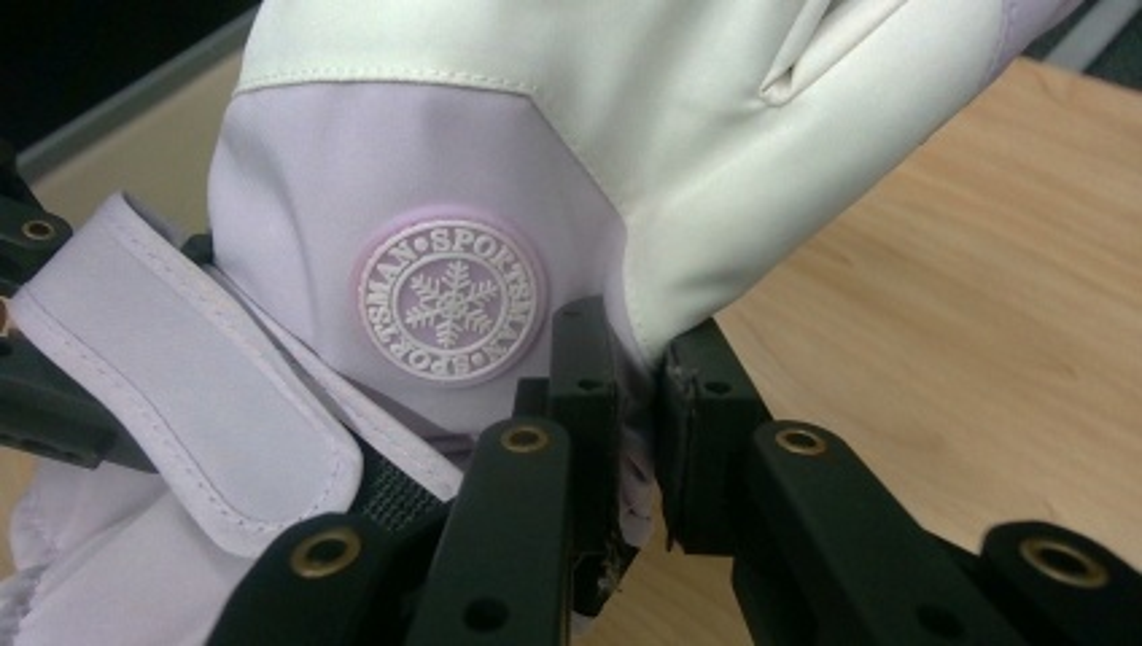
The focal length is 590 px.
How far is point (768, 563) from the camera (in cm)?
7.0
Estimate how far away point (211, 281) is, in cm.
8.6
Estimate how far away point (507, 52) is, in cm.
7.5
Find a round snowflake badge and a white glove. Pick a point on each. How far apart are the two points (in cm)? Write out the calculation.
Round snowflake badge: pixel (451, 294), depth ≈ 8.4 cm
White glove: pixel (494, 160), depth ≈ 7.9 cm
Difference across the image ≈ 1.9 cm
Depth difference = 8.4 - 7.9 = 0.5 cm
Total distance = √(difference across the image² + depth difference²) = √(1.9² + 0.5²) = 2.0 cm
